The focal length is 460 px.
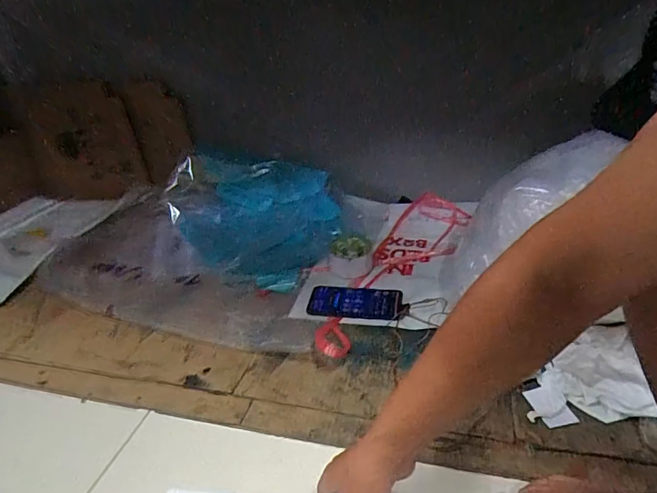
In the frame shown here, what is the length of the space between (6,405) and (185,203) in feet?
1.815

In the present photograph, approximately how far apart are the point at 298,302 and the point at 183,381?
233mm

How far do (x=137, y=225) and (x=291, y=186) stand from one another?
38.4 centimetres

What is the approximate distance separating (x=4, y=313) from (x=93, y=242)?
0.860 feet

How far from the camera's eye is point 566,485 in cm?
47.8

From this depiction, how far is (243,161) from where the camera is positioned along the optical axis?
107.9 centimetres

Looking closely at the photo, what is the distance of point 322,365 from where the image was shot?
0.687 meters

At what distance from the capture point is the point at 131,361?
72.2cm

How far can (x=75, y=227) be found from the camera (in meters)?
1.193

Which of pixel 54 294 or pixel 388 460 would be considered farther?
pixel 54 294

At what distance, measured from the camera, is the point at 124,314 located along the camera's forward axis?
2.652 ft

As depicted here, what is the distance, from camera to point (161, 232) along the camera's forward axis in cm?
111.1

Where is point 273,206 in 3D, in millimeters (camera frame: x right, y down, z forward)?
(-128, -93, 1074)

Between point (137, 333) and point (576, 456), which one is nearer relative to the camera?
point (576, 456)

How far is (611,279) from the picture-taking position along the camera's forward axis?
0.295m

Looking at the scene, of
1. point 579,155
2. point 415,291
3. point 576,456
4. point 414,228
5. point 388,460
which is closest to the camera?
point 388,460

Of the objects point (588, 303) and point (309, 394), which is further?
point (309, 394)

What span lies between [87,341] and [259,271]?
0.305m

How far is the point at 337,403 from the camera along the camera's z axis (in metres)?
0.630

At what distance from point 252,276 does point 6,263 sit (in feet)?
1.778

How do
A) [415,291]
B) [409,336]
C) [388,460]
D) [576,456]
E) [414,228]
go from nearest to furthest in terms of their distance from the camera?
[388,460]
[576,456]
[409,336]
[415,291]
[414,228]

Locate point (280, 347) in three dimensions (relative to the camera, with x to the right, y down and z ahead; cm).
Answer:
(-7.4, 15.7, 71.2)

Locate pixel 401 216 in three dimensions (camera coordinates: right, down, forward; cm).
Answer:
(16.2, -6.6, 102.1)
